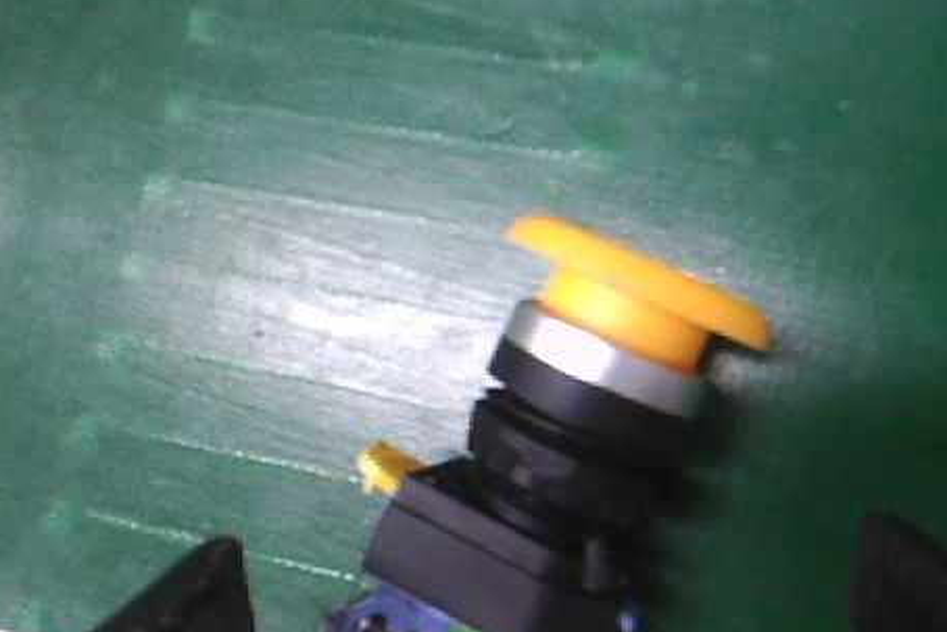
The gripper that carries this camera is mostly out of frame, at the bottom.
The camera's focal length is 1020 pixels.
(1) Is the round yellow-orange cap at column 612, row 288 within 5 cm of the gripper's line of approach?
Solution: yep
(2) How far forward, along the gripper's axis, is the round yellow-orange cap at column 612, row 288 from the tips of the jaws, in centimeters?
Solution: about 3.0 cm
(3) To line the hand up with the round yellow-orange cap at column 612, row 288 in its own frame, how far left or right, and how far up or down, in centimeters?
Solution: 0.6 cm to the right; 2.8 cm up
